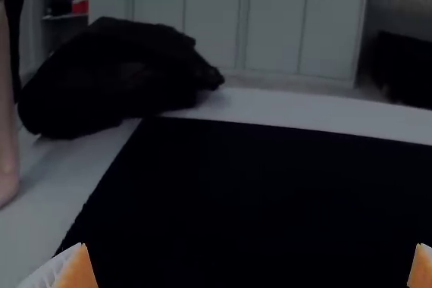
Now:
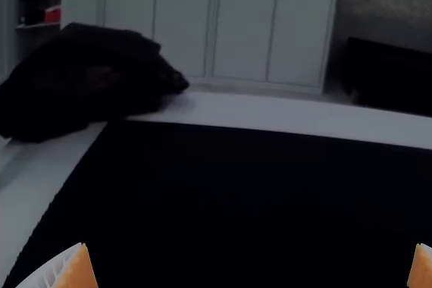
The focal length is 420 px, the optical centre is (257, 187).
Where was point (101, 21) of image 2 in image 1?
[130, 14]
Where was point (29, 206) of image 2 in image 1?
[61, 207]
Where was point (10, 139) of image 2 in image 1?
[39, 136]
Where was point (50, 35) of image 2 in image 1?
[79, 29]
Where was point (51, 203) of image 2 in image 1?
[85, 204]
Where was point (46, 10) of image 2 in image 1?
[73, 2]
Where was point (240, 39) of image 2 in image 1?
[271, 32]
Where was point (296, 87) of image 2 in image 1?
[328, 80]
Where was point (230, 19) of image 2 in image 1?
[261, 11]
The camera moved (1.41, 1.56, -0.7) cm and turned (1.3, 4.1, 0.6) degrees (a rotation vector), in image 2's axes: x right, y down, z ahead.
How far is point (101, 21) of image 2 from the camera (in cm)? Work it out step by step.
Match in image 1: (130, 14)
Lens distortion: too large to triangulate
Estimated depth ≈ 312.1 cm
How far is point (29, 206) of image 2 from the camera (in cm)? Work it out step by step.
Match in image 1: (61, 207)
Lens distortion: too large to triangulate
Estimated depth ≈ 53.8 cm
